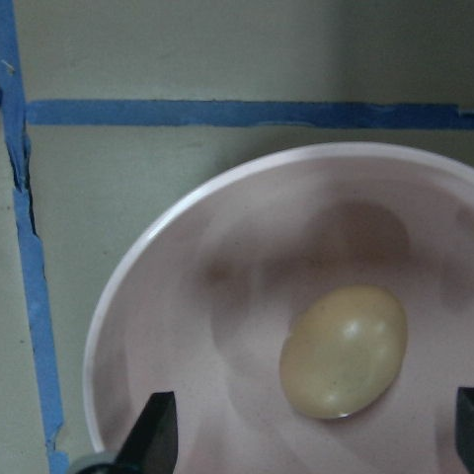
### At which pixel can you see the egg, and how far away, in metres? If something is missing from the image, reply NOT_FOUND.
344,351, 0.166 meters

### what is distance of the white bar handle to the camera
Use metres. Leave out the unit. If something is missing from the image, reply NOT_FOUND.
NOT_FOUND

